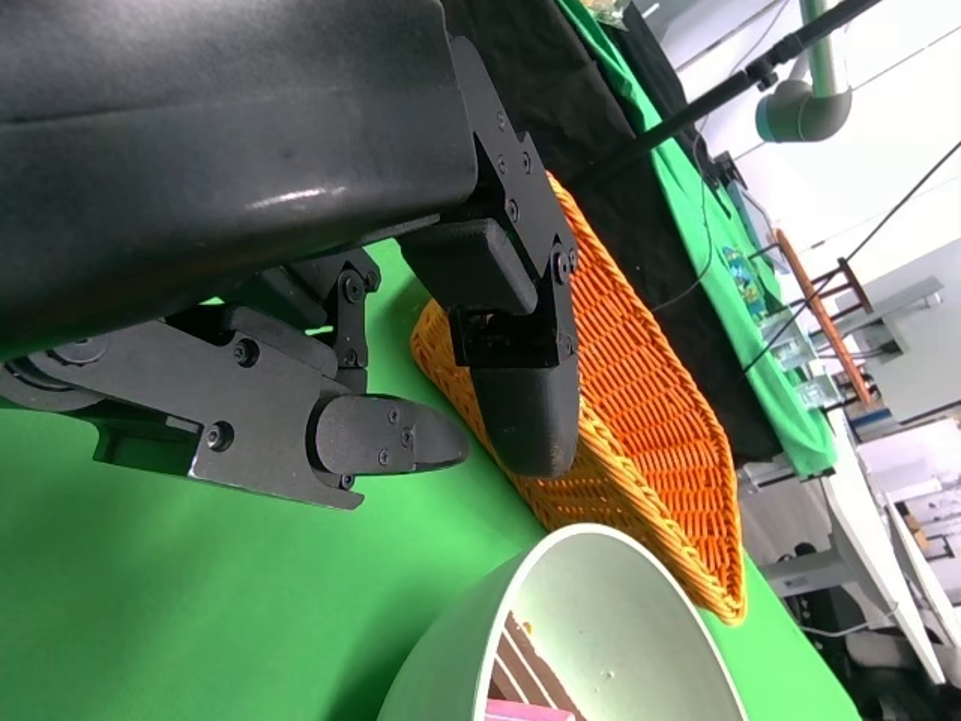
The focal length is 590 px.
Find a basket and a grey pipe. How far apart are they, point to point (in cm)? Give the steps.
Basket: pixel (682, 502), depth ~ 45.5 cm
Grey pipe: pixel (799, 113), depth ~ 125.3 cm
Offset in the image plane ~ 82.4 cm
Depth offset = 125.3 - 45.5 = 79.8 cm
Straight-line distance = sqrt(offset in the image plane**2 + depth offset**2) = sqrt(82.4**2 + 79.8**2) = 114.7 cm
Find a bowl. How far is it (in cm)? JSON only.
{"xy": [616, 627], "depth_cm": 31.0}
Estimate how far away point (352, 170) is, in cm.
6.8
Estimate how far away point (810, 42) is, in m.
0.683
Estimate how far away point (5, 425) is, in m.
0.181
